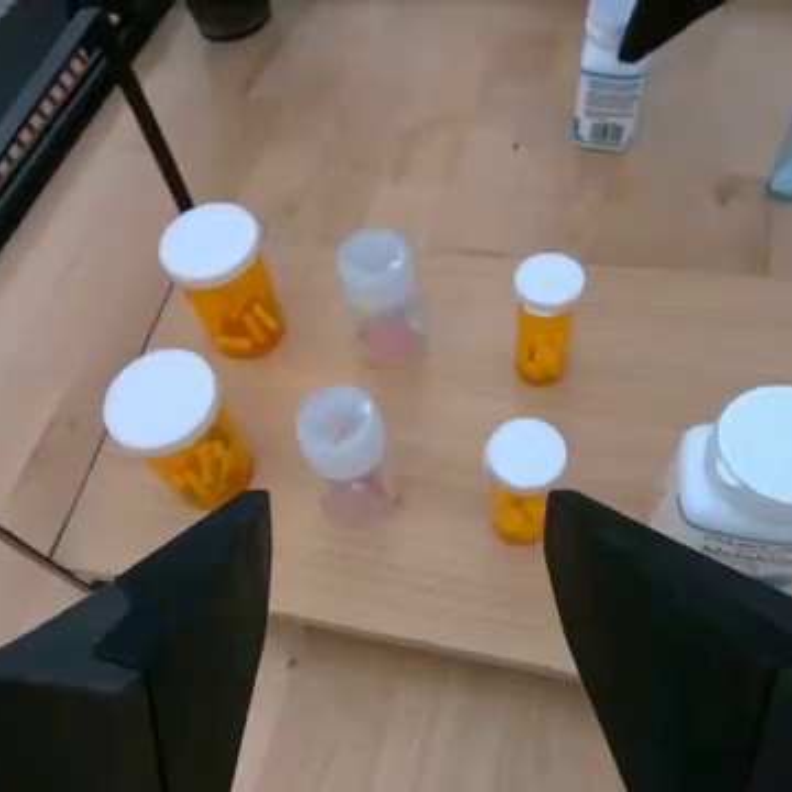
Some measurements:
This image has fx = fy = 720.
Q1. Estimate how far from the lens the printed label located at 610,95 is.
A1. 41.7 centimeters

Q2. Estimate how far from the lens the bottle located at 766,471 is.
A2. 20.0 centimeters

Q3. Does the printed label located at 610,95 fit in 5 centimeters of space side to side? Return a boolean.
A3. true

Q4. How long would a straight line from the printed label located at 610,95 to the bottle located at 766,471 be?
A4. 29.8 centimeters

